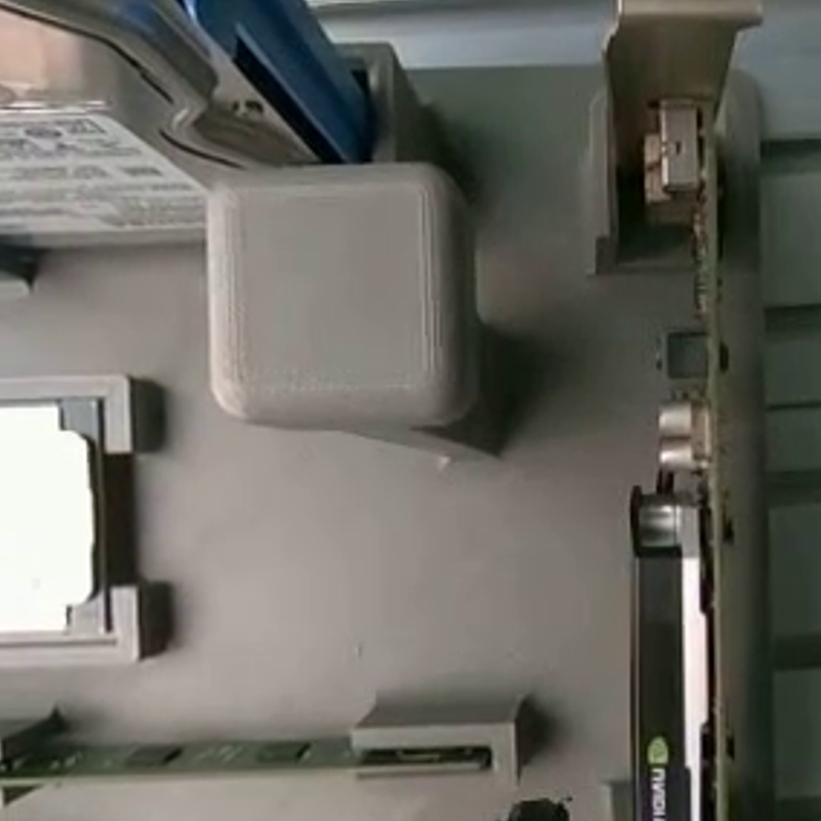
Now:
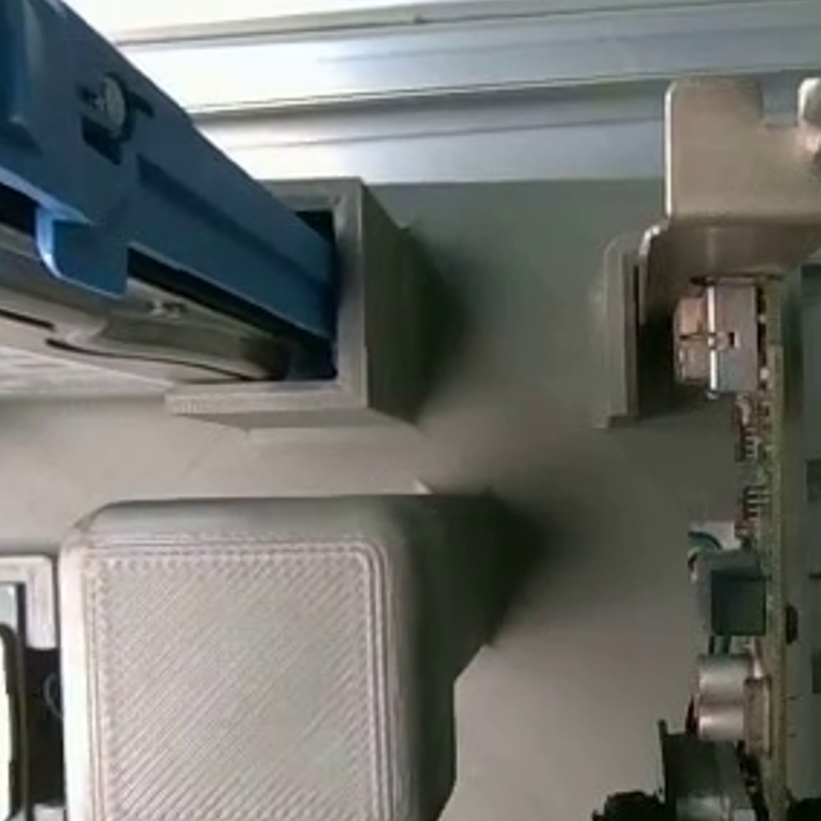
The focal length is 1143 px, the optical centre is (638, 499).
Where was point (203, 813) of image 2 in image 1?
[304, 366]
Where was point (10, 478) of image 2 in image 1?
[89, 317]
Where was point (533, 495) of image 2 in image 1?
[532, 333]
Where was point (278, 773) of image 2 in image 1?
[356, 337]
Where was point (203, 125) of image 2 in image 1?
hidden
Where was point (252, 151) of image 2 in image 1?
hidden
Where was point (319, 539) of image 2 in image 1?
[385, 178]
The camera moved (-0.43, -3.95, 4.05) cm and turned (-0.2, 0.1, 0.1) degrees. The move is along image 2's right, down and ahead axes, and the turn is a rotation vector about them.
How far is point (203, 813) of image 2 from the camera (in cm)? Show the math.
Match in image 1: (304, 366)
Lens distortion: small
With the camera's turn undone = (304, 366) rotated by (0.2, -0.1, -0.1) degrees = (301, 362)
Shift in y = 362 - 813 = -451 px
Pixels from centre = 362 - 499 = -137 px
Depth = (focal length * move down - pixels from centre * move ahead) / shift = (1143 * (-3.95) - (-137) * 4.05) / (-451) = (-4514.85 - (-554.85)) / (-451) = -3960 / (-451) = 8.8 cm
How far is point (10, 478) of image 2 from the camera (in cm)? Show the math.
Match in image 1: (89, 317)
Lens distortion: small
With the camera's turn undone = (89, 317) rotated by (0.2, -0.1, -0.1) degrees = (86, 314)
Shift in y = 314 - 478 = -164 px
Pixels from centre = 314 - 499 = -185 px
Depth = (focal length * move down - pixels from centre * move ahead) / shift = (1143 * (-3.95) - (-185) * 4.05) / (-164) = (-4514.85 - (-749.25)) / (-164) = -3765.6 / (-164) = 23.0 cm
